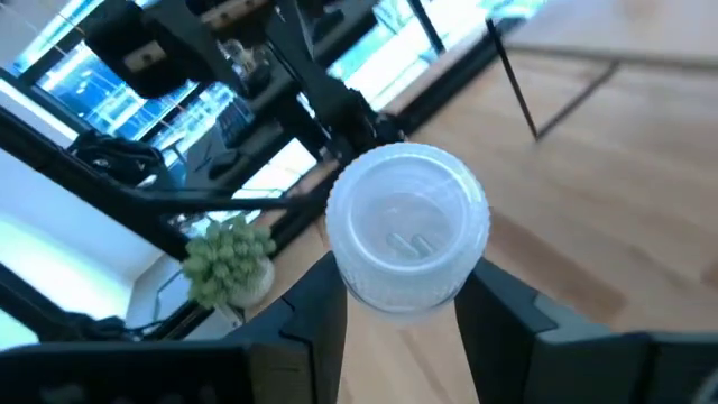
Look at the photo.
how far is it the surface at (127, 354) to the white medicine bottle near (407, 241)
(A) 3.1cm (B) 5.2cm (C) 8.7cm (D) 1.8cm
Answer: B
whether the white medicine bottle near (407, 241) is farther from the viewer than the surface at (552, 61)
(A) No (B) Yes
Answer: A
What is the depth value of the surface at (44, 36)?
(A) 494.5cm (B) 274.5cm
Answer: B
